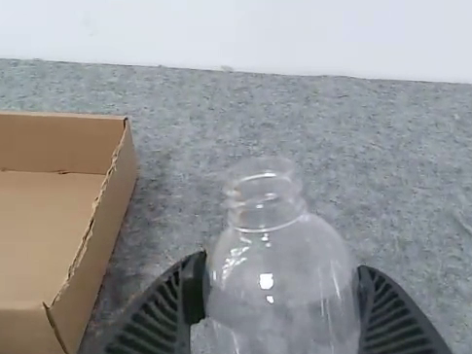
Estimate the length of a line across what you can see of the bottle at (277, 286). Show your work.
True size ≈ 4.0 cm
Opposite edges: (210, 286), (356, 286)
Size in pixels = 356 - 210 = 146 px
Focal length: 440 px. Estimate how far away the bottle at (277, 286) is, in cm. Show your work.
Distance from the camera = focal length * true size / size in pixels = 440 * 4.0 / 146 = 12.1 cm
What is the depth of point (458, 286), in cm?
28.5
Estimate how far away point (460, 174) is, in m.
0.366
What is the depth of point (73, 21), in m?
0.432
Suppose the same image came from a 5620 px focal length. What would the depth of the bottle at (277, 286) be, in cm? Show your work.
Distance from the camera = focal length * true size / size in pixels = 5620 * 4.0 / 146 = 154.0 cm
